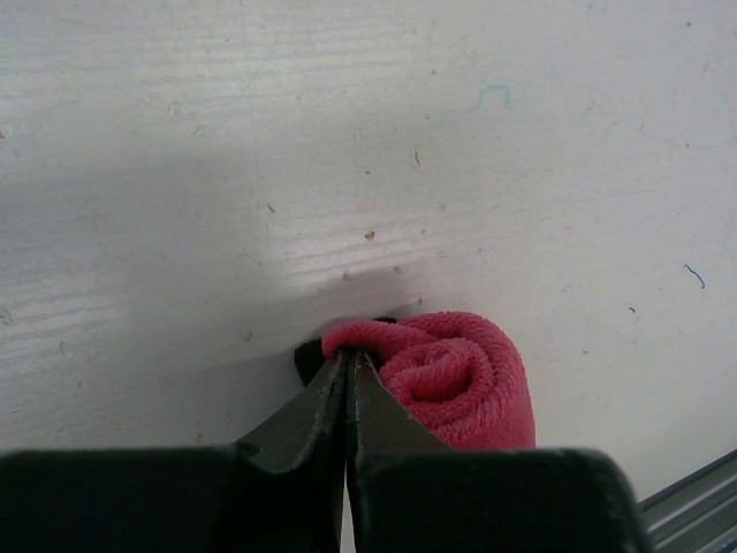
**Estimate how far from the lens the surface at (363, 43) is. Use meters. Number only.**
0.131

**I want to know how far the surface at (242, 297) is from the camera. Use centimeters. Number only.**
13.5

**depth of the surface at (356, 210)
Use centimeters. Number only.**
14.3

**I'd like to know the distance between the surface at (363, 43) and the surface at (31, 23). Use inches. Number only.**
3.2

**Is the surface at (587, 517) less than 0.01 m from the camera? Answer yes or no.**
no

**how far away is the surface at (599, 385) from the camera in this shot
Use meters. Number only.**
0.215

